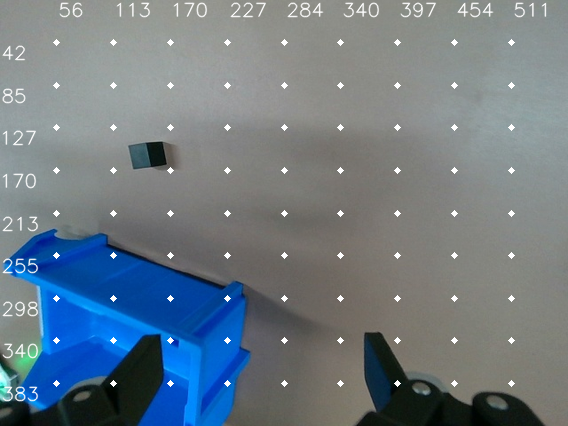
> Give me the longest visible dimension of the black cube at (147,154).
around 2.0in
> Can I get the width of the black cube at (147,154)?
around 1.3in
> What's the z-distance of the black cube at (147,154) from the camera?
around 18.8in
